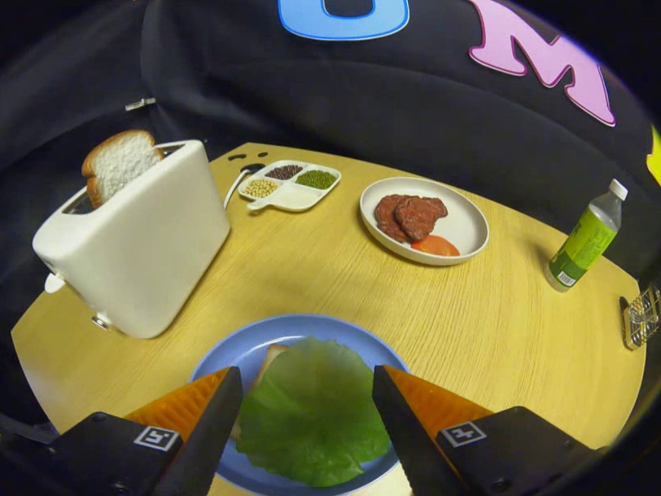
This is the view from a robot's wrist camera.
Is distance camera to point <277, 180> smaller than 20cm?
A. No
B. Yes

A

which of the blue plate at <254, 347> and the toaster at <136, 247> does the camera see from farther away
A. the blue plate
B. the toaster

A

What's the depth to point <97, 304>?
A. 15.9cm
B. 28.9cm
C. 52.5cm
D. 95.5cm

A

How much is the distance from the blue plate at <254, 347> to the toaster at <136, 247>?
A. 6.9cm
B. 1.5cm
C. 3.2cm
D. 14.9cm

D

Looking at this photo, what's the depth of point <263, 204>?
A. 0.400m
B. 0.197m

A

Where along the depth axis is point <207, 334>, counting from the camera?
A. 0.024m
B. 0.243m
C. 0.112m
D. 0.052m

B

